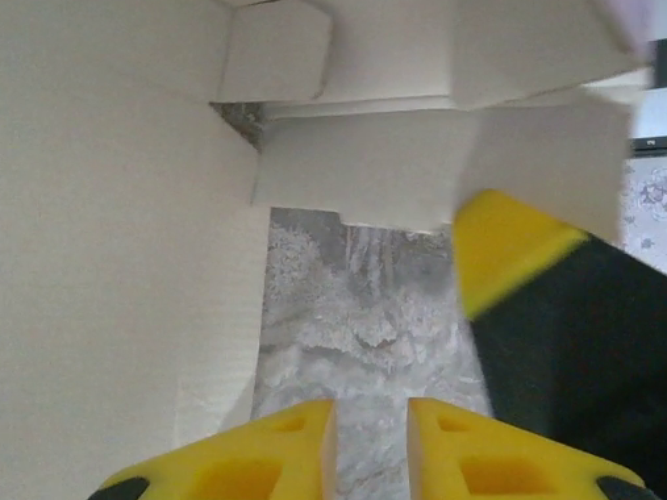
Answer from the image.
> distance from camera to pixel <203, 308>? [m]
roughly 0.196 m
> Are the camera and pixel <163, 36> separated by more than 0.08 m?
yes
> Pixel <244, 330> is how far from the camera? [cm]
roughly 21.1 cm
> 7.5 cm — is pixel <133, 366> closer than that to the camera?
no
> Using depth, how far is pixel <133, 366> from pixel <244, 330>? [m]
roughly 0.048 m
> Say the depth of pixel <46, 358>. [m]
roughly 0.153 m
